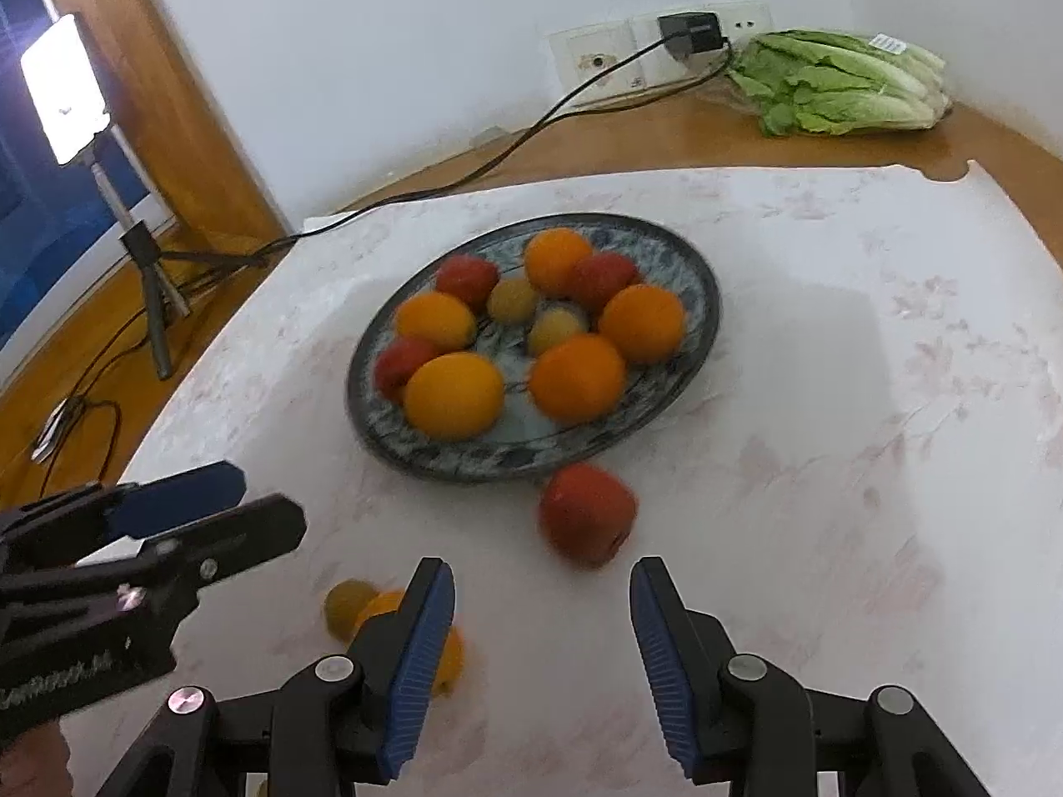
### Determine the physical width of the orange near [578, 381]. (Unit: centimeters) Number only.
3.5

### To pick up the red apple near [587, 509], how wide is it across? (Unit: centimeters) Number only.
2.9

